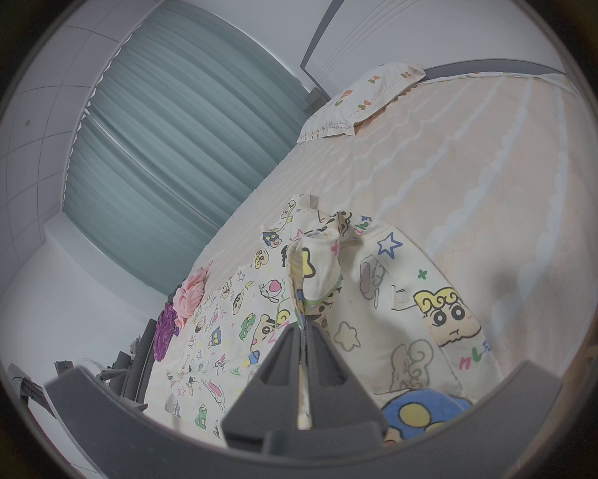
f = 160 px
Next: pixel (180, 195) or pixel (447, 229), which is closer to the camera? Answer: Should be pixel (447, 229).
Looking at this photo, is pixel (247, 114) or pixel (305, 177) farther from where the picture was taken? Answer: I think pixel (247, 114).
Let me know the depth of pixel (396, 369). Answer: It's 7.2 centimetres away.
